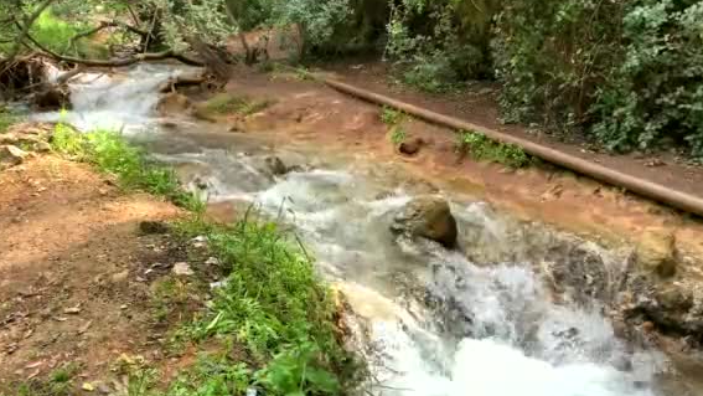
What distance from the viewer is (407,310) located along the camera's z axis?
540 cm

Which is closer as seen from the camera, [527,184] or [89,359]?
[89,359]

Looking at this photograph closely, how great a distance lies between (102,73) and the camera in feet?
46.0

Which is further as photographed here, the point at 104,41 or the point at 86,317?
the point at 104,41

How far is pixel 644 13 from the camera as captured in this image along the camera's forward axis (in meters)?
7.42

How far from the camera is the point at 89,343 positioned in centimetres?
362

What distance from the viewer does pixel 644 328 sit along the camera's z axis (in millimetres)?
5551

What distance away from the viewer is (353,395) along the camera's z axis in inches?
152

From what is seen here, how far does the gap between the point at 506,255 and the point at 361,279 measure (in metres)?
1.58

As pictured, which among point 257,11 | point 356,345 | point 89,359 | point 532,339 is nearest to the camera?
point 89,359

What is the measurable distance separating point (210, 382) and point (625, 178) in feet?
16.9

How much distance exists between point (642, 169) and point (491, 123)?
2.42 meters

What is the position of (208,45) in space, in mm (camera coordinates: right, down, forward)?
(-2997, -3206, 13966)

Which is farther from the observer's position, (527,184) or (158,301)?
(527,184)

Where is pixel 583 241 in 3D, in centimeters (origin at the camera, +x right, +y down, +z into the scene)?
(221, 41, 636)

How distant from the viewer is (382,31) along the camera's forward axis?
1433 centimetres

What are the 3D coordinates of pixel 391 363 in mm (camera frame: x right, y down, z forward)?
(282, 1172, 4740)

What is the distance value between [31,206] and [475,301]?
3905mm

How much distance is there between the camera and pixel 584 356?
18.0 feet

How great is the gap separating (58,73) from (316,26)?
211 inches

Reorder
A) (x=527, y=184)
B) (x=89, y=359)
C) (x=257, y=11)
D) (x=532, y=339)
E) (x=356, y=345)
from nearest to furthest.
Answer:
1. (x=89, y=359)
2. (x=356, y=345)
3. (x=532, y=339)
4. (x=527, y=184)
5. (x=257, y=11)

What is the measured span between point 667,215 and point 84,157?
19.4 feet

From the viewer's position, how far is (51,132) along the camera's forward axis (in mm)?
7734
